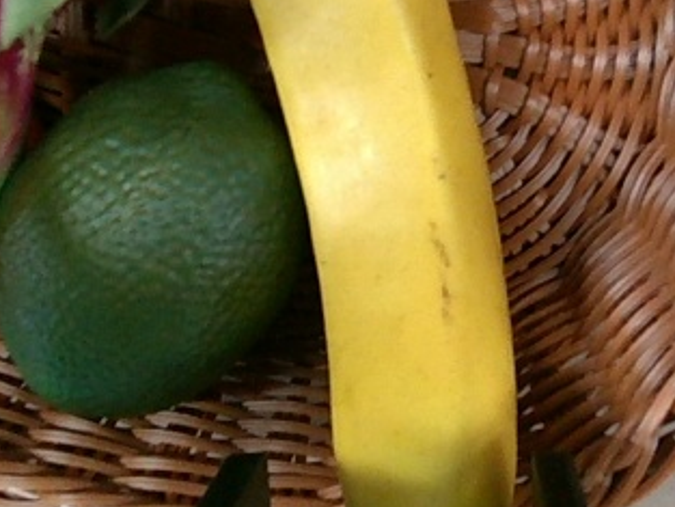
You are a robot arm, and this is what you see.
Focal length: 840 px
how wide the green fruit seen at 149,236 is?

7.7 centimetres

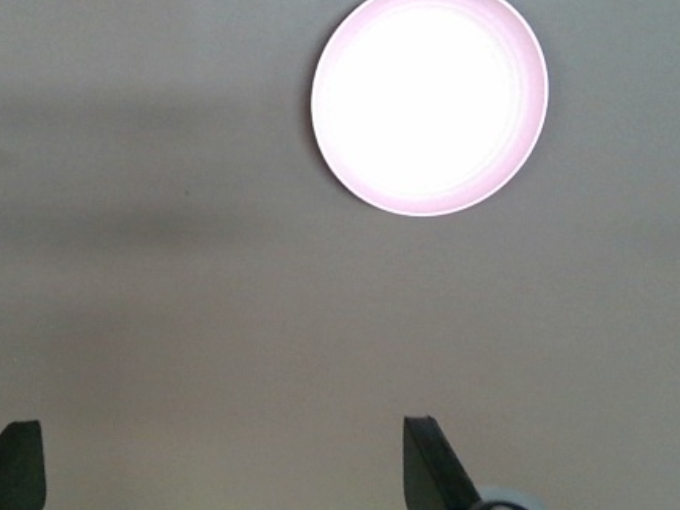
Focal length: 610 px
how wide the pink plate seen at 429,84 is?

19.9 centimetres

